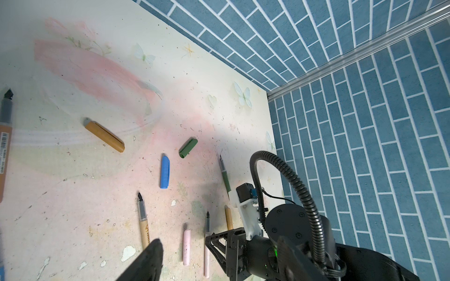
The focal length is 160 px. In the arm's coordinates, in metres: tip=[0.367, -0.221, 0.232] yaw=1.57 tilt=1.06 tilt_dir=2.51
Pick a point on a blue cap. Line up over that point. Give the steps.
Blue cap: at (164, 162)
Where the gripper would land: (110, 224)
Gap right in the picture ≈ 0.071 m
Gap up in the picture ≈ 0.101 m
Picture right, in the arm's axes = (cos(yaw), sin(yaw)) = (cos(1.57), sin(1.57)) = (0.001, 1.000)
Picture up, in the arm's axes = (-sin(yaw), cos(yaw)) = (-1.000, 0.001)
Move = gap right × picture right + gap up × picture up = 0.071 × (0.001, 1.000) + 0.101 × (-1.000, 0.001) = (-0.101, 0.071) m
Target = tip + move = (0.367, -0.221) + (-0.101, 0.071) = (0.266, -0.150) m
Length of the move = √((-0.101)² + 0.071²) = 0.123 m
Lined up to begin with (within 0.02 m)? 0.123 ≥ 0.02, so no
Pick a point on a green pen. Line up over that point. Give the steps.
Green pen: at (222, 166)
Where the gripper would land: (110, 224)
Gap right in the picture ≈ 0.240 m
Gap up in the picture ≈ 0.122 m
Picture right, in the arm's axes = (cos(yaw), sin(yaw)) = (cos(1.57), sin(1.57)) = (0.001, 1.000)
Picture up, in the arm's axes = (-sin(yaw), cos(yaw)) = (-1.000, 0.001)
Move = gap right × picture right + gap up × picture up = 0.240 × (0.001, 1.000) + 0.122 × (-1.000, 0.001) = (-0.122, 0.240) m
Target = tip + move = (0.367, -0.221) + (-0.122, 0.240) = (0.245, 0.019) m
Length of the move = √((-0.122)² + 0.240²) = 0.269 m
Lined up to begin with (within 0.02 m)? 0.269 ≥ 0.02, so no
